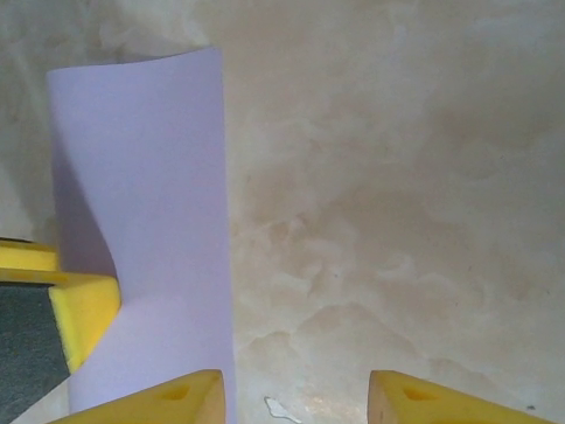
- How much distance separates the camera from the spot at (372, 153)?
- 14.5 centimeters
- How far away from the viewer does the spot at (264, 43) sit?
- 16.6 centimeters
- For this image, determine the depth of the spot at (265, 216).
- 17.0 centimeters
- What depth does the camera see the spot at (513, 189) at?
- 12.2 centimeters
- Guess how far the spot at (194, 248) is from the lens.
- 19.2 centimeters
